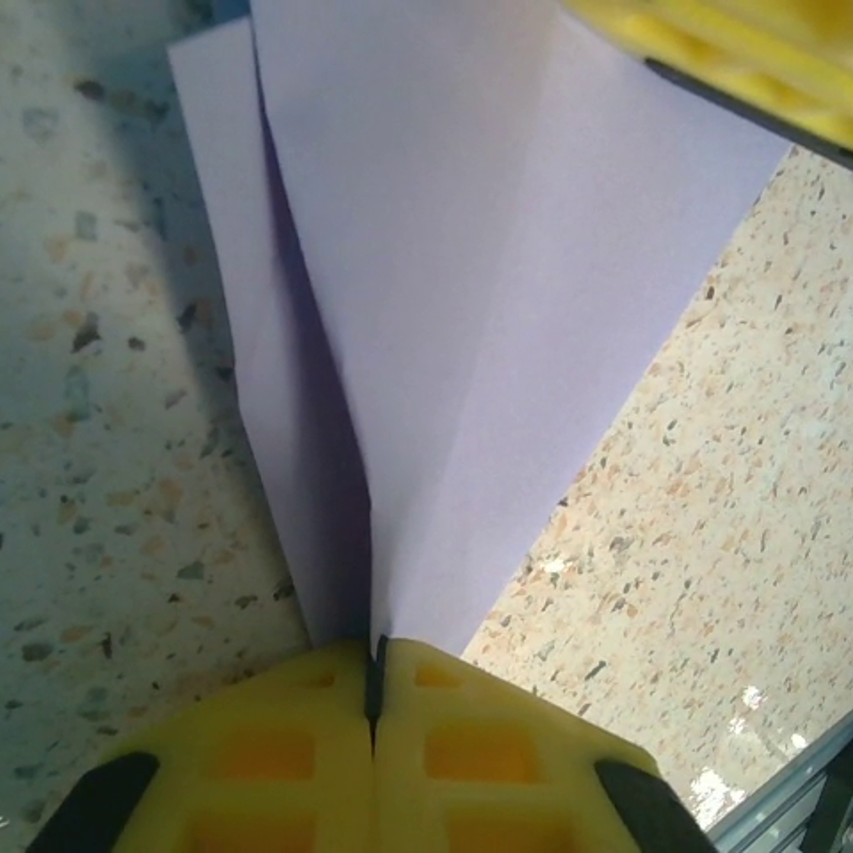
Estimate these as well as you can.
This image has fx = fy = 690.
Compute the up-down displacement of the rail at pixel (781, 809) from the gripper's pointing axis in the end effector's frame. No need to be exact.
Down by 0.16 m
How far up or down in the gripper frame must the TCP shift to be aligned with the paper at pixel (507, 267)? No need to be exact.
Up by 0.05 m
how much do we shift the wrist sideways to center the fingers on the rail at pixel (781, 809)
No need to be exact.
Right by 0.15 m
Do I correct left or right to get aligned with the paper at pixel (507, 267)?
Right
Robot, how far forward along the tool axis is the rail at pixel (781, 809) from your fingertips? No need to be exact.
Around 0.09 m
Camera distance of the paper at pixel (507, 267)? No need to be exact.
Around 0.08 m
